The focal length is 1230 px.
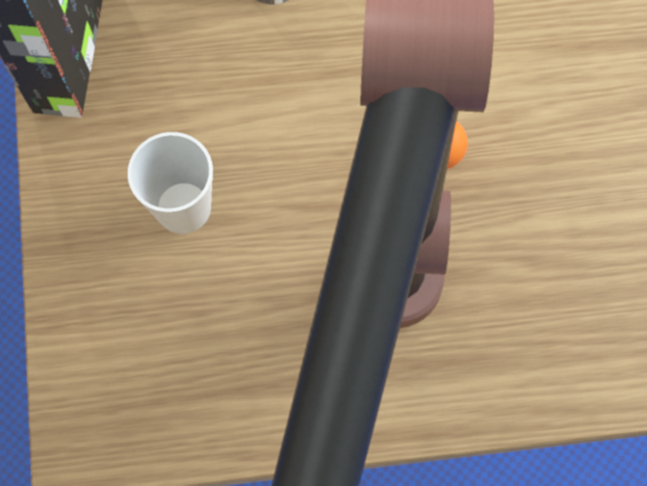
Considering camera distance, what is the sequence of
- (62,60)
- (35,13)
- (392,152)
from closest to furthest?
(392,152)
(35,13)
(62,60)

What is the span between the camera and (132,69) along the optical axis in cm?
137.5

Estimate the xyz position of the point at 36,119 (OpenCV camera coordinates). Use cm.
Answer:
(-31.6, -13.6, 135.8)

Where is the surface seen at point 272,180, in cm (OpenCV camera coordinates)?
(-5.5, -6.7, 133.2)

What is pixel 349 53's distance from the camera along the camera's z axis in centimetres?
137.7

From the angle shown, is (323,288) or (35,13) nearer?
(323,288)

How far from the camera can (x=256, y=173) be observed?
133.5 cm

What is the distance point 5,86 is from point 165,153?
880mm

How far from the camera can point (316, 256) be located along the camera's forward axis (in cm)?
130.5

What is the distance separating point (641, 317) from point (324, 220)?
1.135ft

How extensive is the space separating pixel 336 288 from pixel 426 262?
0.291 meters

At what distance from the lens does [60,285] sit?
129.9 centimetres

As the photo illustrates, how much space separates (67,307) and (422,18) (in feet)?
2.077

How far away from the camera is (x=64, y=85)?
4.192 ft

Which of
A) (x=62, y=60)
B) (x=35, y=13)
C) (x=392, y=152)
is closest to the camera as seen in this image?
(x=392, y=152)

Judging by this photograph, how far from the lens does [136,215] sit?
132.2 centimetres

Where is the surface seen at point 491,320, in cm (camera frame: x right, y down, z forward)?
(17.4, 8.0, 128.1)

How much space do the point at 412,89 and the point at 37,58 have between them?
54.6cm

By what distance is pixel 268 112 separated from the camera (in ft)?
4.451

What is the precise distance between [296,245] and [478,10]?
54.8cm

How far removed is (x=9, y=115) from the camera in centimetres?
203.1

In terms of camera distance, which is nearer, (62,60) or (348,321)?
(348,321)
